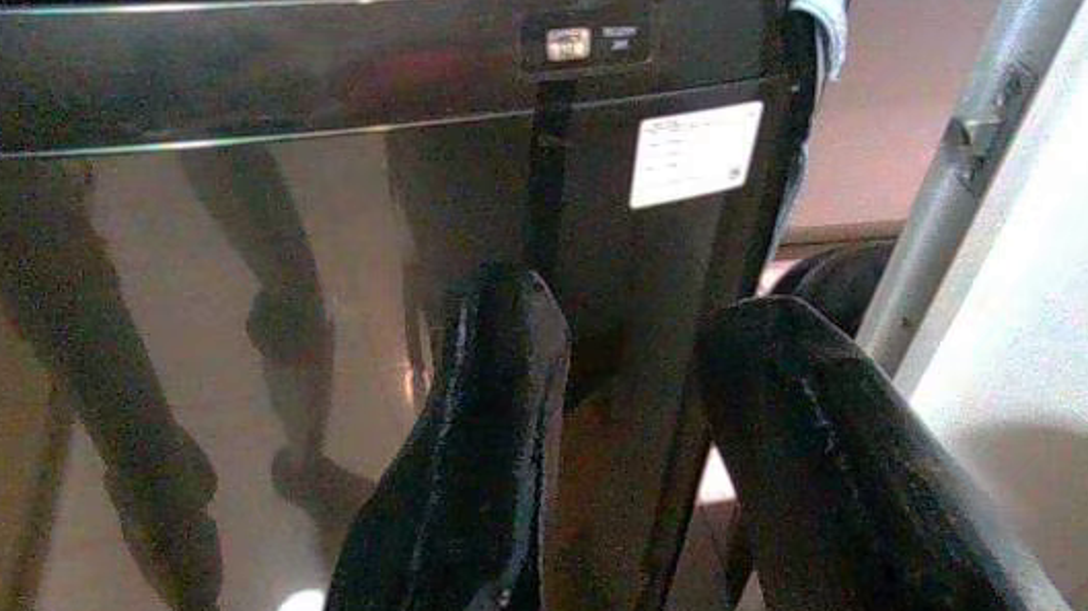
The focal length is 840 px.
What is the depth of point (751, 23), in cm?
34.5
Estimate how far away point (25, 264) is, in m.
0.331
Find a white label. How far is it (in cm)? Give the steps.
Pixel: (696, 153)
Edges: (633, 165), (753, 145)
Size in the image = √((753 − 633)² + (165 − 145)²) = 122 px
True size ≈ 5.7 cm
Distance = focal length × true size / size in the image = 840 × 5.7 / 122 = 39.2 cm
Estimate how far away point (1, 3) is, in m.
0.276
